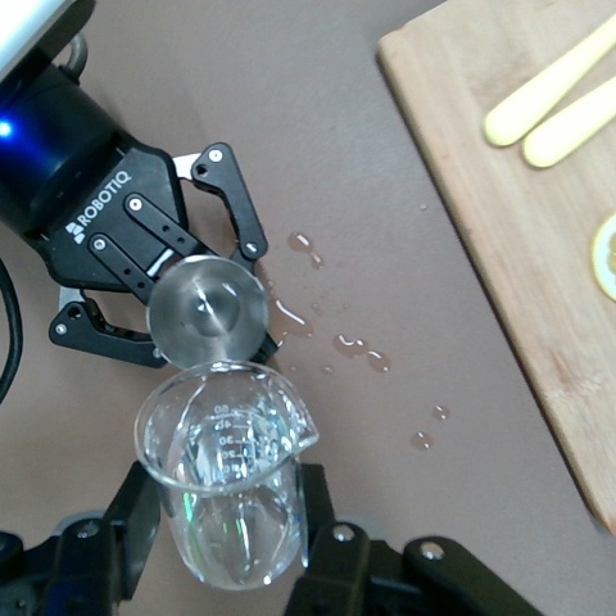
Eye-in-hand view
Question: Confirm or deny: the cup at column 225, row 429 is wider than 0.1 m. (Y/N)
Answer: N

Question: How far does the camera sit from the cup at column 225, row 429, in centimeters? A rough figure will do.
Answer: 15 cm

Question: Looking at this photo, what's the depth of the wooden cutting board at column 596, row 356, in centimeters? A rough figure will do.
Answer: 28 cm

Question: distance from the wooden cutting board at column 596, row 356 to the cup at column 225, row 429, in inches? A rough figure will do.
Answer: 10 in

